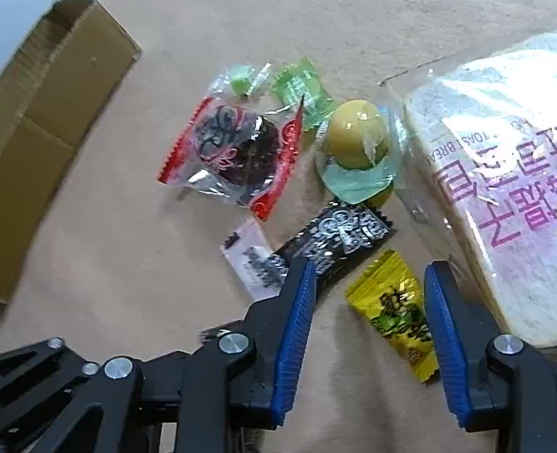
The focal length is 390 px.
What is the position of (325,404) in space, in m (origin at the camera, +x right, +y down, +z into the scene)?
(0.015, 0.070, 0.139)

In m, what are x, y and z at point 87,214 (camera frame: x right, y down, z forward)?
(-0.132, -0.004, 0.244)

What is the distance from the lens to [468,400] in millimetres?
64

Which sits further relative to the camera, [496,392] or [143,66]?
[143,66]

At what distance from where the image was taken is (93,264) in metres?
0.23

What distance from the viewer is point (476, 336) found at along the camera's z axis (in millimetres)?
78

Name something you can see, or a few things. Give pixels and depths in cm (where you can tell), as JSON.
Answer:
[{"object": "open cardboard box", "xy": [30, 146]}, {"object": "yellow candy packet", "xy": [398, 316], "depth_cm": 12.8}]

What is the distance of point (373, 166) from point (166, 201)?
0.384 ft

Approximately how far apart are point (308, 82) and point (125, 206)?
13.2 centimetres

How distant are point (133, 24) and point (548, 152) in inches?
13.85

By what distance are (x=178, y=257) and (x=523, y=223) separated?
0.16m

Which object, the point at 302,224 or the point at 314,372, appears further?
the point at 302,224

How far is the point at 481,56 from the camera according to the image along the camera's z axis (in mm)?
115

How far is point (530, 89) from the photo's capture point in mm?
104

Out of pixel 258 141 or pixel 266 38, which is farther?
pixel 266 38

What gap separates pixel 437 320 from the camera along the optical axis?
3.62 inches

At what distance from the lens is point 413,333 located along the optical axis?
123 mm

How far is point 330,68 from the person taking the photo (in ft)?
0.61
